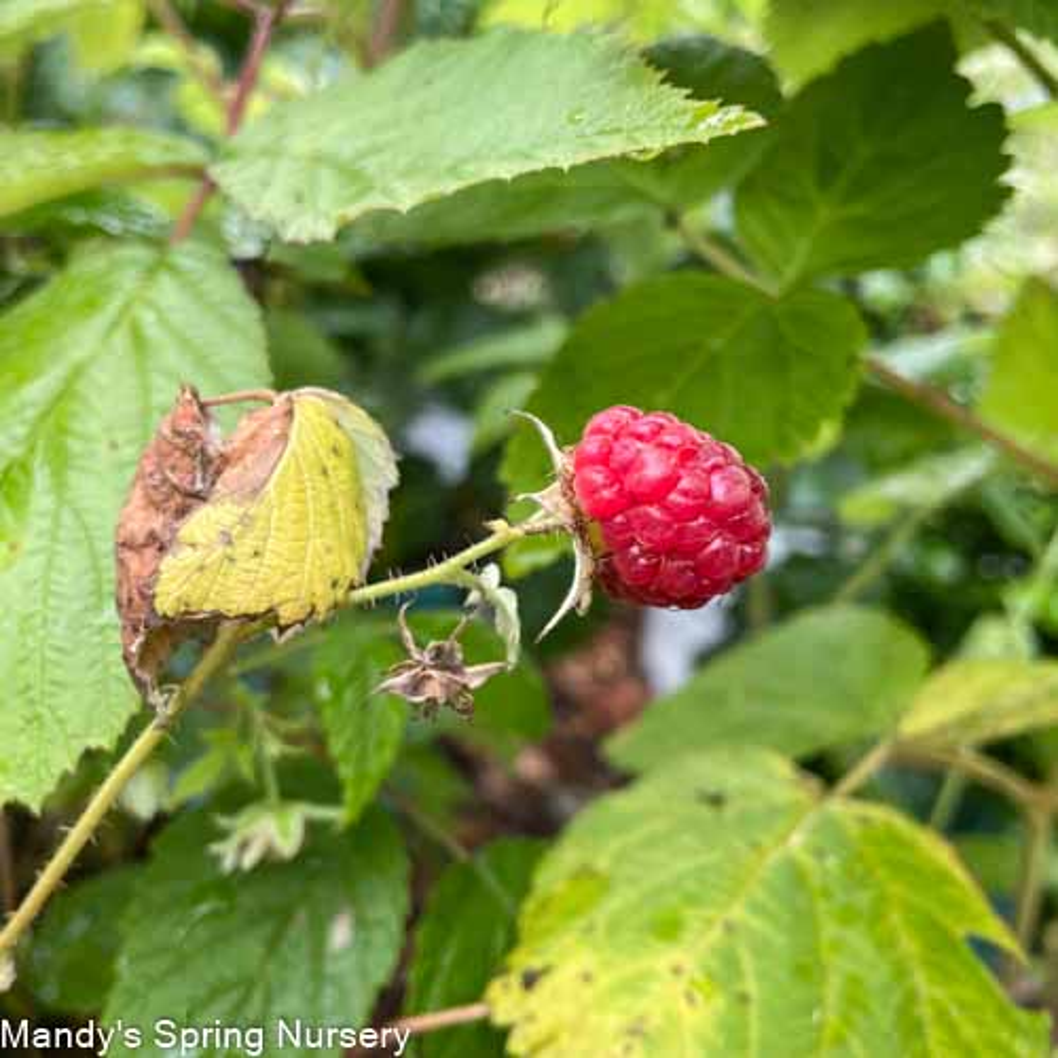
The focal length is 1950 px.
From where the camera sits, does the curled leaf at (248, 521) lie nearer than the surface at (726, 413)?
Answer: yes
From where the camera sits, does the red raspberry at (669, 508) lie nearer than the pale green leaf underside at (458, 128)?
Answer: yes
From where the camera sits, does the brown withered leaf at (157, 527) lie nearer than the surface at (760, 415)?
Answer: yes
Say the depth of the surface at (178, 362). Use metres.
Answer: It's 0.230 m away.
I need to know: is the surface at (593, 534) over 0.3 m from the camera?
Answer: no
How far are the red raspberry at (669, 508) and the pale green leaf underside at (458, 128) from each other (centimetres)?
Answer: About 5.8 cm apart.
